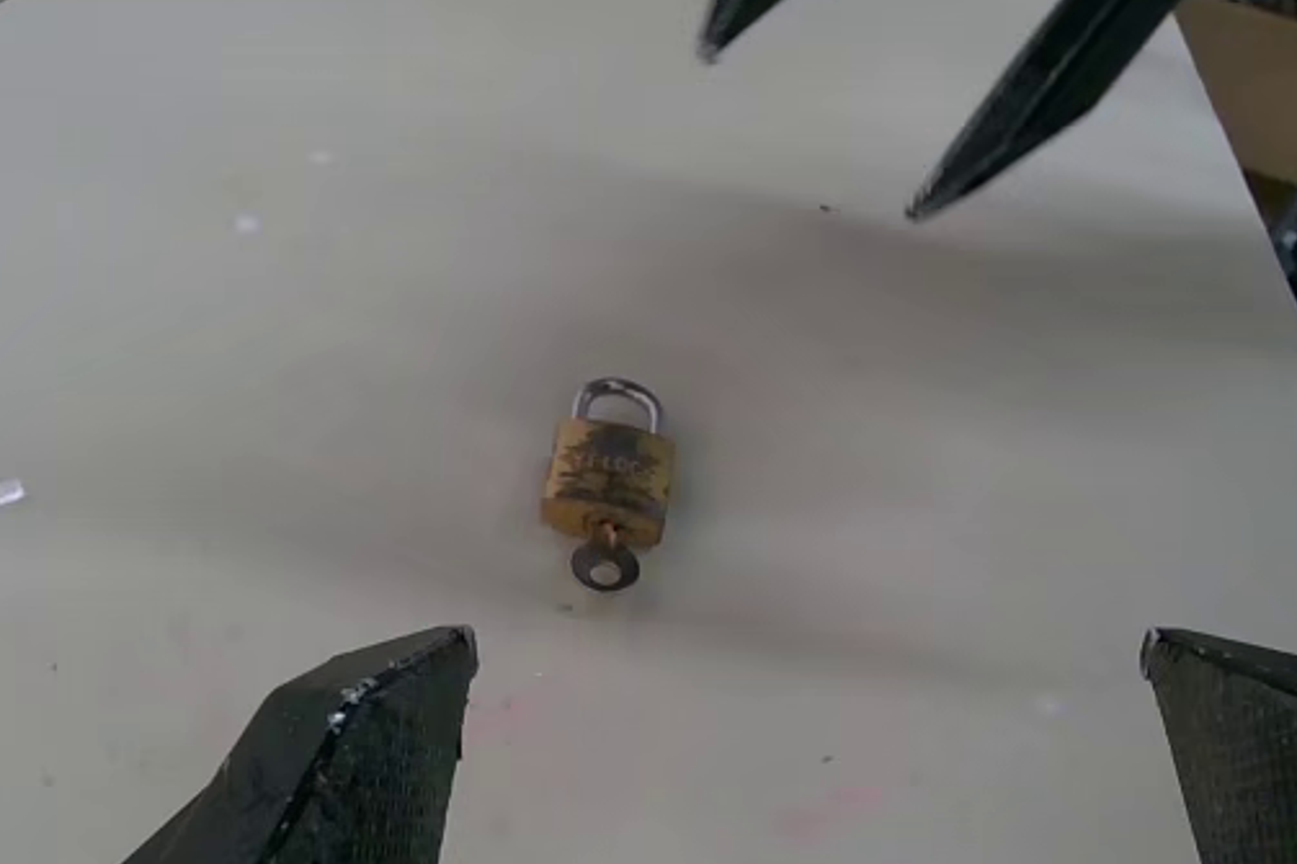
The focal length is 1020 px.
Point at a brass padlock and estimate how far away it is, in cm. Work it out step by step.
Position in the image: (604, 501)
Endpoints: (550, 473), (669, 497)
Size in pixels = √((669 - 550)² + (497 - 473)²) = 121 px
Actual size ≈ 2.2 cm
Depth = focal length · actual size / size in pixels = 1020 · 2.2 / 121 = 18.5 cm
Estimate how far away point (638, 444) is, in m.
0.193
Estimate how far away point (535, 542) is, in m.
0.181
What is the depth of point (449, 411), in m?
0.202
